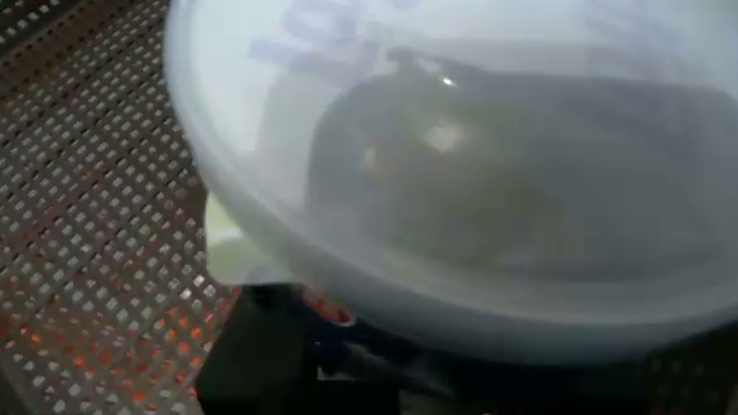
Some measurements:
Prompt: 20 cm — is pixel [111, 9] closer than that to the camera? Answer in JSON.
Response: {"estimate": false}

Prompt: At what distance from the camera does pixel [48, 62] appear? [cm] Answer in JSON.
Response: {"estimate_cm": 32.5}

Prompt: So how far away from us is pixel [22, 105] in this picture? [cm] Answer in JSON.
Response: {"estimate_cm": 31.7}

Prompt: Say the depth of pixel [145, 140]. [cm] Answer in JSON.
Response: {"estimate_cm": 31.0}

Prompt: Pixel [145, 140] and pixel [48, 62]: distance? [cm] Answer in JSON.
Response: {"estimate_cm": 10.8}

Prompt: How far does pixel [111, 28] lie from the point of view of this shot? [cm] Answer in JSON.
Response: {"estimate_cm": 32.9}

